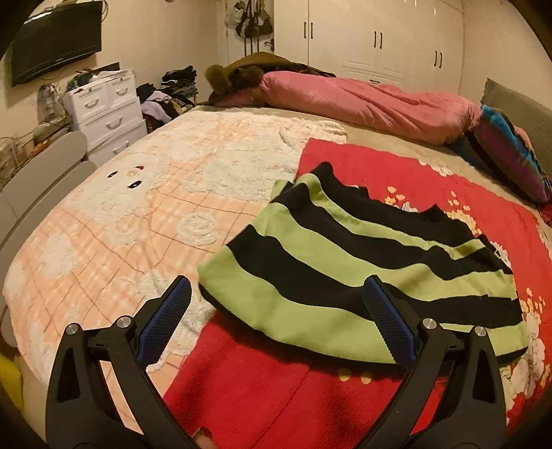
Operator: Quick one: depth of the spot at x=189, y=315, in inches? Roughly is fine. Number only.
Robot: 7
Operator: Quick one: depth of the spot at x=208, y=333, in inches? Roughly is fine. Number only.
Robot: 7
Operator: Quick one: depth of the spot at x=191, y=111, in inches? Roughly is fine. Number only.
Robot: 34
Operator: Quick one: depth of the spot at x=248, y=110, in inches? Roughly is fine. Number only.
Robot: 32
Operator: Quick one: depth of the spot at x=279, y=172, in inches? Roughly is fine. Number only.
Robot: 16
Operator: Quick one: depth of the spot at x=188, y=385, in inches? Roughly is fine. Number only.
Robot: 5
